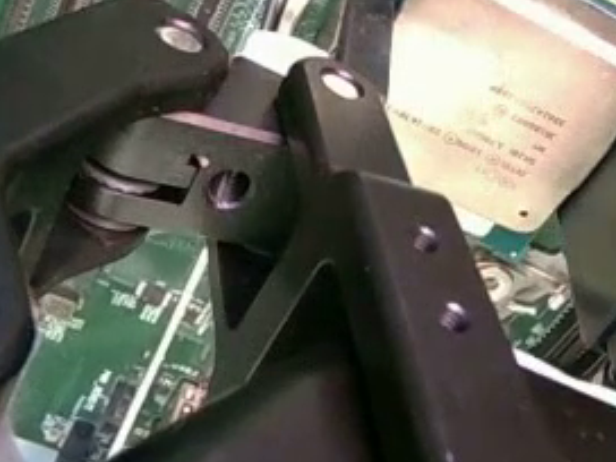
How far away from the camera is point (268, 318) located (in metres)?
0.097

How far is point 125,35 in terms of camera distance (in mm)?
101

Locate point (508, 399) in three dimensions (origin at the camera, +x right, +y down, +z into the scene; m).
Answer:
(0.016, 0.013, 0.070)

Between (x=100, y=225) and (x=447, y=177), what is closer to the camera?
(x=100, y=225)

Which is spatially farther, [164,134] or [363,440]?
[164,134]

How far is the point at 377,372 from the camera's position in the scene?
72 millimetres

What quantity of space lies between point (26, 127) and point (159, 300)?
0.117 metres

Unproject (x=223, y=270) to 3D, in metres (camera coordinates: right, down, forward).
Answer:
(-0.010, 0.005, 0.111)

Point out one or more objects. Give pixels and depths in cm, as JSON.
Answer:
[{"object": "cpu", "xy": [506, 103], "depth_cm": 14.0}]

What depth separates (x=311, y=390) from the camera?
0.072 m

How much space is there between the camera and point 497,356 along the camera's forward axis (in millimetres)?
74

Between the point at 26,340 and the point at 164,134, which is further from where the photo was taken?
the point at 164,134

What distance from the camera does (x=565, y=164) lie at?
0.478 ft

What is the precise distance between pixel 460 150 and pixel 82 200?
67 millimetres

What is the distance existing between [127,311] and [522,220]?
9.1 cm

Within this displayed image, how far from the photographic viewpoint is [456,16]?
0.134 meters

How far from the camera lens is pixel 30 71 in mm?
89
